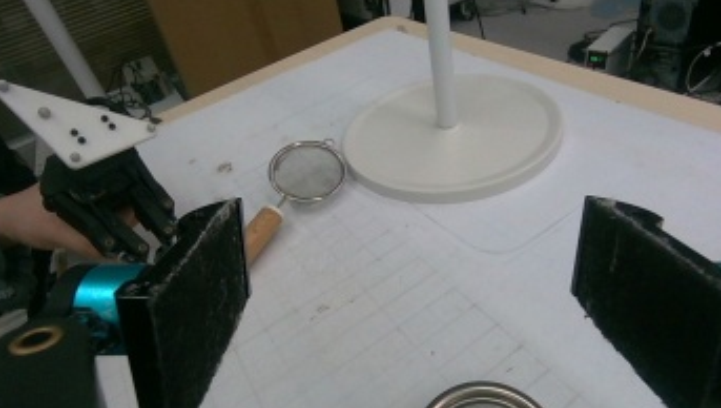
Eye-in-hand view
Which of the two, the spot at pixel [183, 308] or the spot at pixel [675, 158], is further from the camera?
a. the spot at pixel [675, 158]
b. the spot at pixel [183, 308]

a

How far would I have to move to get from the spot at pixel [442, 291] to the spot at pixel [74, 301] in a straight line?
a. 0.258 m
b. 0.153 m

a

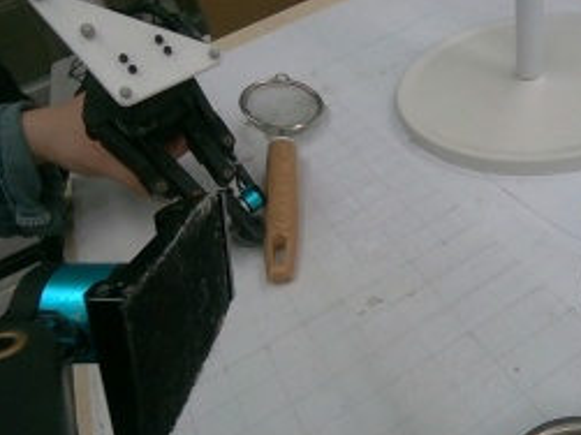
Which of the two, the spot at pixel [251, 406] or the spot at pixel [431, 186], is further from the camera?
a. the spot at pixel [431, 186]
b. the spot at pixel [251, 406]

a

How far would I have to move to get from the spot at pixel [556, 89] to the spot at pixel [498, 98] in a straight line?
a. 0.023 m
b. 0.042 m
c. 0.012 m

b

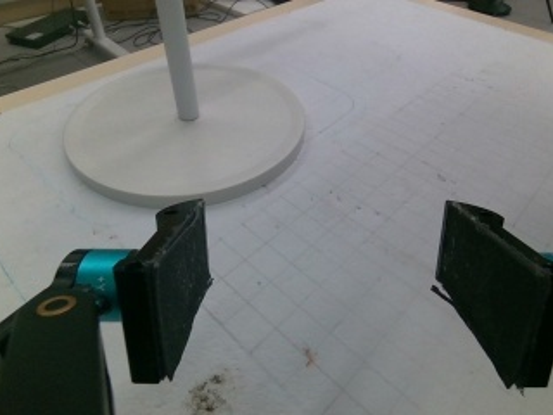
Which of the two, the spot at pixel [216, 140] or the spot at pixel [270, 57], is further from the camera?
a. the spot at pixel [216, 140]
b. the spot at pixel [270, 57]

b

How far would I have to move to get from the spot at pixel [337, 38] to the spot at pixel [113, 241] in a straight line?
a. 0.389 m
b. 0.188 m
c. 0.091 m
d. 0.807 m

a

